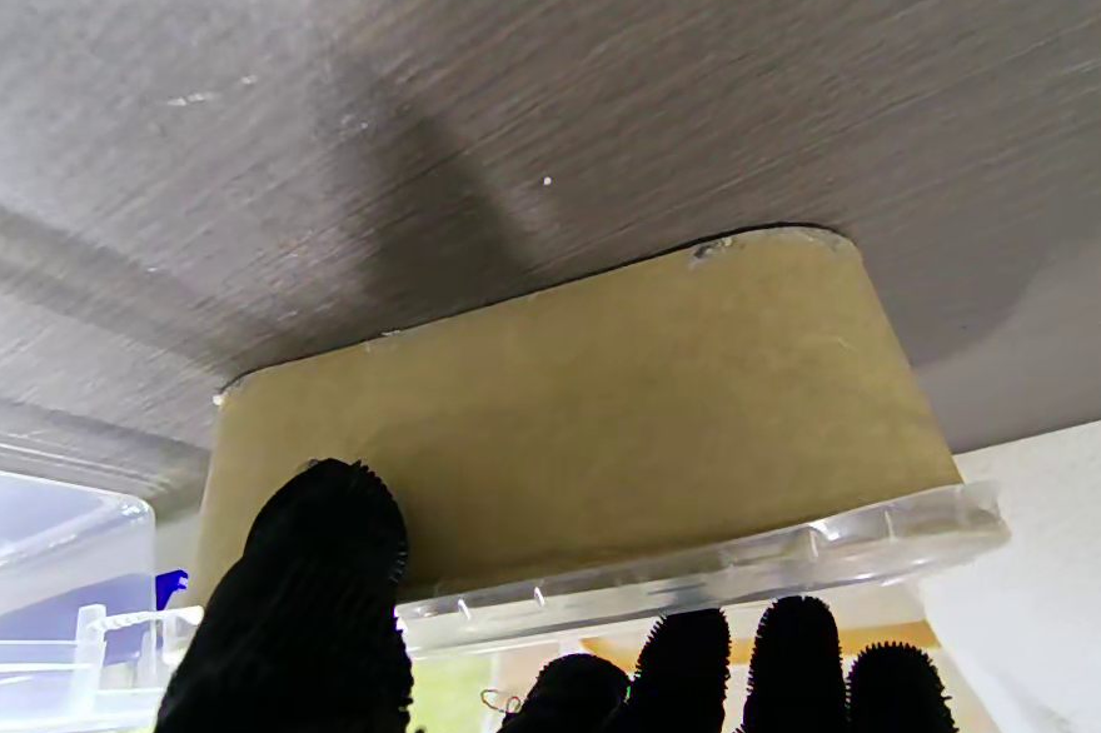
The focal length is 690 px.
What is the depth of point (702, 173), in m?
0.095
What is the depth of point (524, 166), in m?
0.090
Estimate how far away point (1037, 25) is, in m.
0.077
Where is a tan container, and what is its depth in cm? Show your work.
Location: (669, 407)
Endpoints: (517, 300), (584, 567)
Span in the image = √((584 − 517)² + (567 − 300)²) = 275 px
Physical span ≈ 4.1 cm
Depth = focal length × physical span ÷ span in the image = 690 × 4.1 ÷ 275 = 10.3 cm
